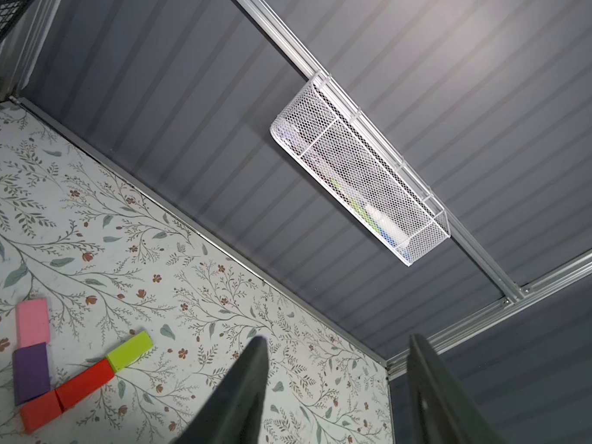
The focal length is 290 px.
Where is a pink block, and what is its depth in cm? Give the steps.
Position in the image: (30, 311)
Opposite edges: (30, 300), (34, 344)
Span in the image = √((34 − 30)² + (344 − 300)²) = 44 px
True span ≈ 5.6 cm
Distance = focal length × true span / span in the image = 290 × 5.6 / 44 = 36.9 cm
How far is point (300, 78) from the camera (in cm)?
57.4
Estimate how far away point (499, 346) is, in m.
0.781
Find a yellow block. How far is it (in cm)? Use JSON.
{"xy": [138, 345], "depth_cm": 46.9}
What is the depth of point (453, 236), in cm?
73.4
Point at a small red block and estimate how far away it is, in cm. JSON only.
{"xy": [94, 377], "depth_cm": 40.9}
